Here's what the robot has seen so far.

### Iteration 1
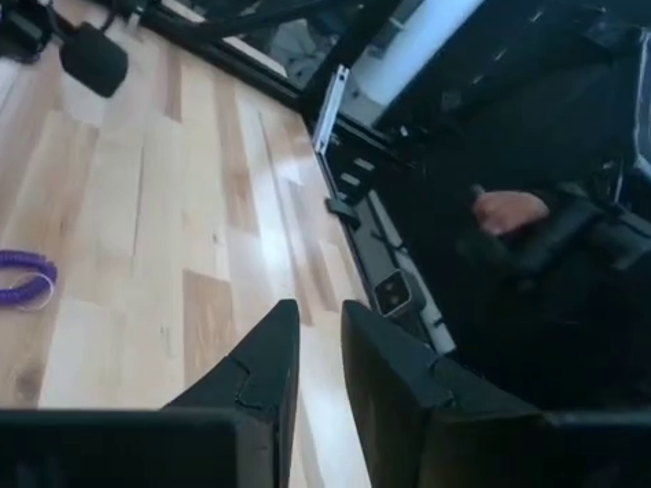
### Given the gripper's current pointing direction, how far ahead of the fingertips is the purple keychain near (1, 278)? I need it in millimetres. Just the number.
162


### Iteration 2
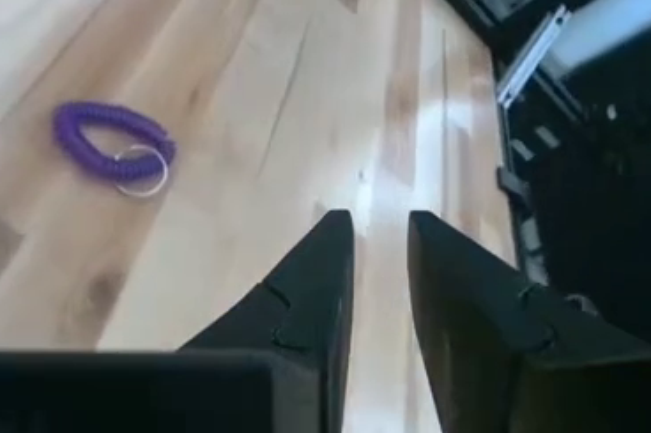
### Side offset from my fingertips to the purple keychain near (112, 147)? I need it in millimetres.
left: 116

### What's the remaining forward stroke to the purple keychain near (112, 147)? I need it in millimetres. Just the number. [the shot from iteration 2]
160

